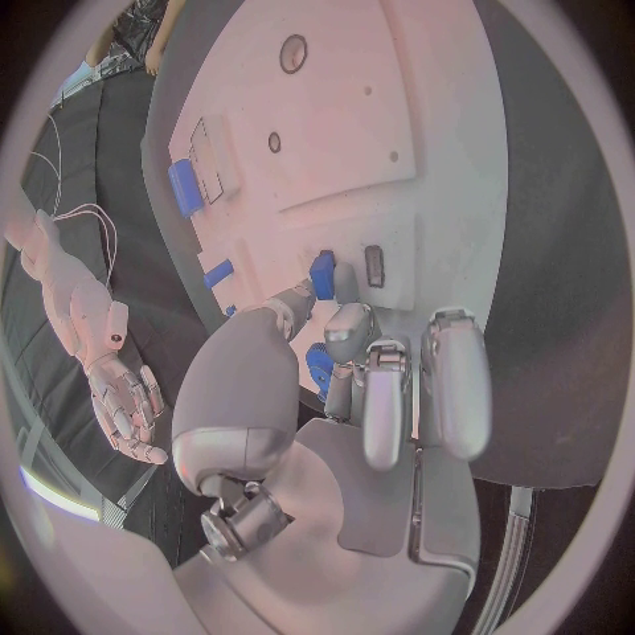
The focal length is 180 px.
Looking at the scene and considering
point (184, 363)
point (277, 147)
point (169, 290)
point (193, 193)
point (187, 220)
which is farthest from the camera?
point (184, 363)

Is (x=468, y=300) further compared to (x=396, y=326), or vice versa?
(x=396, y=326)

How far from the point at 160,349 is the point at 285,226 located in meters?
1.285

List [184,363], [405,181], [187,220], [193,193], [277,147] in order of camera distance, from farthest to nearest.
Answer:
[184,363]
[187,220]
[193,193]
[277,147]
[405,181]

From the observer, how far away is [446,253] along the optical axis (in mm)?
88

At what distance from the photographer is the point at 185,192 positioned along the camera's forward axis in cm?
17.5

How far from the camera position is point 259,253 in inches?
7.23

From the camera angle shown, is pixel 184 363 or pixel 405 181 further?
pixel 184 363

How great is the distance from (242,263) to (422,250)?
0.617ft

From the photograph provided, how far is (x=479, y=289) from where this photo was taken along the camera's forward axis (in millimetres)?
84

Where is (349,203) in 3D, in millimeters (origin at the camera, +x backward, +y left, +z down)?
(-107, -19, -61)

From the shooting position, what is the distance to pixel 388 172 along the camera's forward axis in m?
0.080

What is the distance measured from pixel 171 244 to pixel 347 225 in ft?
1.985

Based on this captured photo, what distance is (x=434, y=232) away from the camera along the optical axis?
0.284 ft

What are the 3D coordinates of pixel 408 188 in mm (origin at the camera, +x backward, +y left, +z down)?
(-83, -49, -59)

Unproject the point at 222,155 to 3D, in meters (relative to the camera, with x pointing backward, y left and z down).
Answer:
(-0.128, 0.093, -0.125)

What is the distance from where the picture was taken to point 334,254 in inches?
4.97

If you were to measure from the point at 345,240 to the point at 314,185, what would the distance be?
0.037 meters

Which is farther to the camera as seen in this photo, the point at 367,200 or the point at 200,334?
the point at 200,334

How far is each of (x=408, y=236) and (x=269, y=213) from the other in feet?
0.387

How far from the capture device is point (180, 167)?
160mm

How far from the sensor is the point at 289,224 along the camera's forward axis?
141 mm
